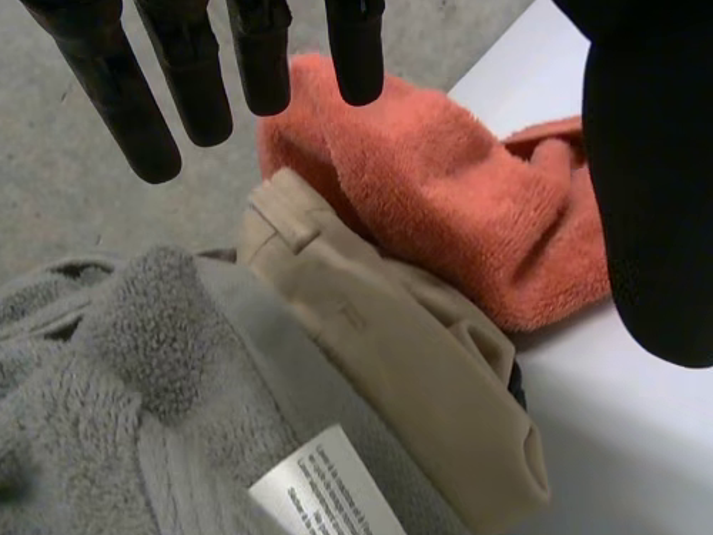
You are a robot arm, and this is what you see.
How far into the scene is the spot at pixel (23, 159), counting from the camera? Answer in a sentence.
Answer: The spot at pixel (23, 159) appears at a camera distance of 508 millimetres.
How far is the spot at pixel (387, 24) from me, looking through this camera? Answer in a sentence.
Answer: The distance from the camera to the spot at pixel (387, 24) is 636 millimetres.
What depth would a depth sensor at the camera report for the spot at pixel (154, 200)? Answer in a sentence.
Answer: The distance from the camera to the spot at pixel (154, 200) is 556 millimetres.
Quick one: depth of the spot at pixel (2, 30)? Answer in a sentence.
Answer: Looking through the camera, the spot at pixel (2, 30) is about 494 millimetres away.
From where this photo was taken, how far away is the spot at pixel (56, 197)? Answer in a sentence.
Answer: By my estimate, the spot at pixel (56, 197) is 521 millimetres from the camera.
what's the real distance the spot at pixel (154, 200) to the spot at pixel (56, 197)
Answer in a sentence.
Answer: The Euclidean distance from the spot at pixel (154, 200) to the spot at pixel (56, 197) measures 86 millimetres.
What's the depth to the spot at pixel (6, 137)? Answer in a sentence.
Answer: The depth at the spot at pixel (6, 137) is 502 millimetres.
